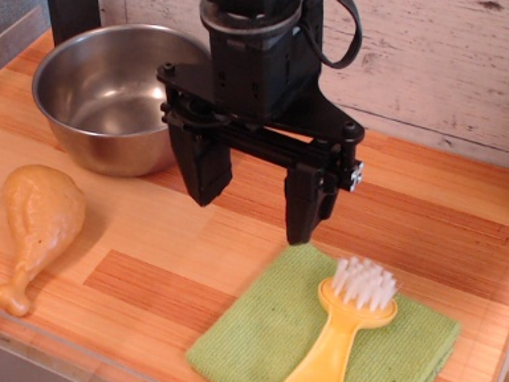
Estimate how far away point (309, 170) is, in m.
0.333
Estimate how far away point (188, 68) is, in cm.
36.6
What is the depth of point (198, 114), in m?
0.370
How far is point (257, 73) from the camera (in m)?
0.320
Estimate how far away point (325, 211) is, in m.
0.377
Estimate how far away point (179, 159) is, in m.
0.380
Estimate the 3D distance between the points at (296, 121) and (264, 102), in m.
0.015
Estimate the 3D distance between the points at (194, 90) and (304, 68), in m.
0.049
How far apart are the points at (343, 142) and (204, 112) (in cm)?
7.7
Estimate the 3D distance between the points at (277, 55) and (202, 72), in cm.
5.4
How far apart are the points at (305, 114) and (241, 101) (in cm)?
2.7
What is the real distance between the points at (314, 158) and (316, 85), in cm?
3.6
